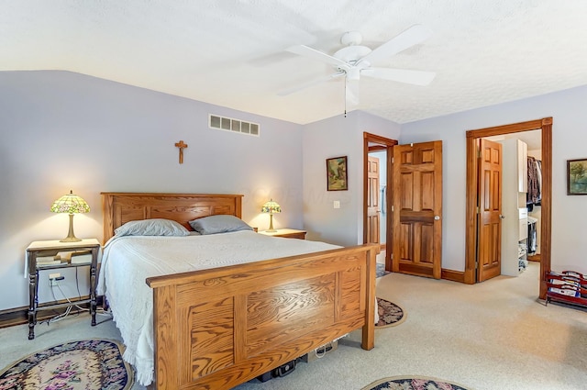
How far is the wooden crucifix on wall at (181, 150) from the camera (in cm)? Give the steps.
Endpoints: (178, 141), (183, 163)
Actual size ~ 29.1 cm
Size in pixels = sqrt((183 - 178)**2 + (163 - 141)**2) = 23 px
Focal length ~ 290 px
Depth = focal length * actual size / size in pixels = 290 * 29.1 / 23 = 366.9 cm
